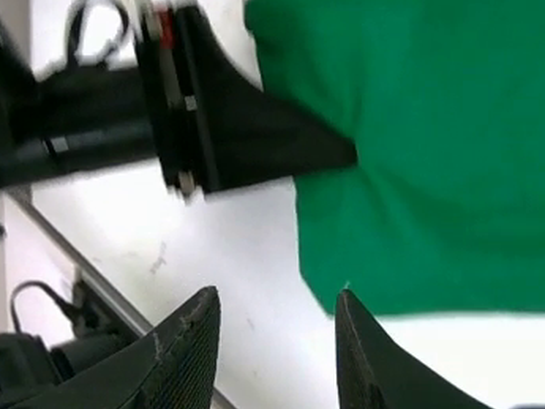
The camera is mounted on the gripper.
The lateral correction needed for the cloth @ (523, 45) is to the right.
Along the tool axis, the cloth @ (523, 45) sits beyond the tool tip by 6 inches.
